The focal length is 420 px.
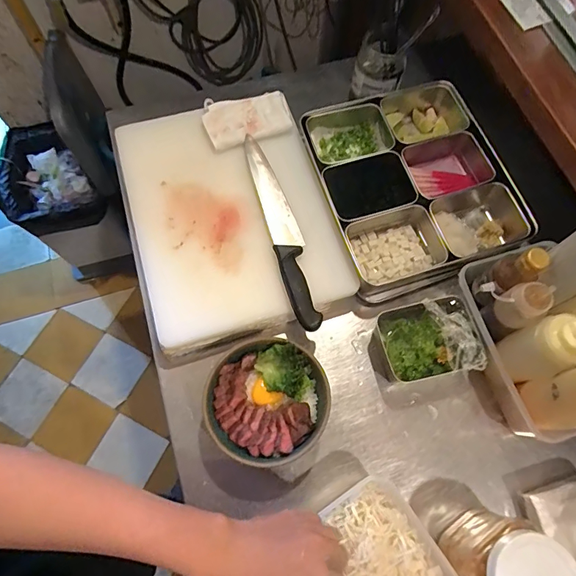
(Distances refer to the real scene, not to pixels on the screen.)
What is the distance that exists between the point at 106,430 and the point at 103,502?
120.0 cm

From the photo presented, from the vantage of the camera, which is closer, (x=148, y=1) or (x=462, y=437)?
(x=462, y=437)

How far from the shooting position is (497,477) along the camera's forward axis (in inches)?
22.62

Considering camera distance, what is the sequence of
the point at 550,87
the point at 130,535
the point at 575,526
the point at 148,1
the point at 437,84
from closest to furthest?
the point at 130,535 → the point at 575,526 → the point at 550,87 → the point at 437,84 → the point at 148,1

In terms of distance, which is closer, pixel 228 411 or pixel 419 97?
pixel 228 411

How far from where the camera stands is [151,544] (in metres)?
0.37

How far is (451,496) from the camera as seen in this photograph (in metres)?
0.56

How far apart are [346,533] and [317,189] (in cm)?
51.4

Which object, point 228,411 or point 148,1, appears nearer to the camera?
point 228,411

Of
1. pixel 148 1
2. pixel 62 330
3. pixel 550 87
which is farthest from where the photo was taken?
pixel 62 330

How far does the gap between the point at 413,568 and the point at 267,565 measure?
205mm

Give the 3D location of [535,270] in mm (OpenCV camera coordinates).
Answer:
(309, -22, 519)

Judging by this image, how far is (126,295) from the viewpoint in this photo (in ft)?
5.32

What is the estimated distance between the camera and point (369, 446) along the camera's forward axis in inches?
23.04

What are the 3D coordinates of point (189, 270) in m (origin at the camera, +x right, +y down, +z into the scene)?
(-0.150, -0.026, 0.633)

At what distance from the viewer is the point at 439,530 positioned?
0.55 meters

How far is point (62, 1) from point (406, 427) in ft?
3.99

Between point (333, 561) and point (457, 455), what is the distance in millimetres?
258

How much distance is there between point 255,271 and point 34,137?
1.18m

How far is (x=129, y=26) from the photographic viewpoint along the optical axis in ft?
3.87

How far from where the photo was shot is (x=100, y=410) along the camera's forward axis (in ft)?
4.83

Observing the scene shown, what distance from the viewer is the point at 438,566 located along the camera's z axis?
1.592 ft

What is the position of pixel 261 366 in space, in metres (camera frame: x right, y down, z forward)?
(-0.036, 0.109, 0.573)
